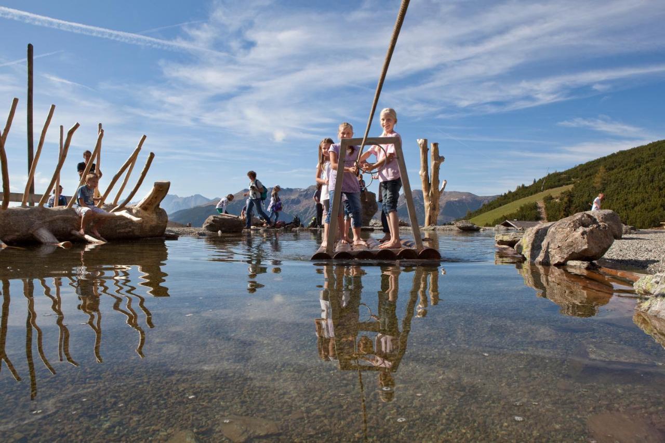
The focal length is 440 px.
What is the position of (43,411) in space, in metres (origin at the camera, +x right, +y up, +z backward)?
(-1.05, -0.69, -1.61)

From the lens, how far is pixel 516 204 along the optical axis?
222 feet

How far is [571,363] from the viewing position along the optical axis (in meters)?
2.14

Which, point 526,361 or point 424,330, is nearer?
point 526,361

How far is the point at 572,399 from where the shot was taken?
1.75m

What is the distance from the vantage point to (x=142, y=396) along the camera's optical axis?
5.71 feet

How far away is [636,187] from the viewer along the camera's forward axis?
49.2 m

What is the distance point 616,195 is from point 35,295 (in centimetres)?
5722

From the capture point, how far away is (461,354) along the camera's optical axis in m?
2.24

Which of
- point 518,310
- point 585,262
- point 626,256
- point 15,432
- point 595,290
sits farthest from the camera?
point 626,256

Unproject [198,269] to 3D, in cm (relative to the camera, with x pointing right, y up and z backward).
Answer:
(-166, -60, -546)

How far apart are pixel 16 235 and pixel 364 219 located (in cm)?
1396

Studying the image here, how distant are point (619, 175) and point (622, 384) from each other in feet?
218

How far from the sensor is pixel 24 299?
334 centimetres

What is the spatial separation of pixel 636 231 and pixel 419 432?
76.9 ft

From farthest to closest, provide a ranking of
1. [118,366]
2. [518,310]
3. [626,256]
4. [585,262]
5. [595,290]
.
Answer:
[626,256]
[585,262]
[595,290]
[518,310]
[118,366]

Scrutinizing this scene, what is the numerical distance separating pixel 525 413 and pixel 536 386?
267 mm

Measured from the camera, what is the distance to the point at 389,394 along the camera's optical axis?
178 centimetres

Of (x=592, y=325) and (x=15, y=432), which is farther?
(x=592, y=325)

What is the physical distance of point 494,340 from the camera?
2502mm

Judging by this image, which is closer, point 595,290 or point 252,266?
point 595,290

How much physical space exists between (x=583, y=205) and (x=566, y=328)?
2100 inches

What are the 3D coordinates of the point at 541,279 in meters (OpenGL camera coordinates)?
(2.31, -0.64, -4.89)
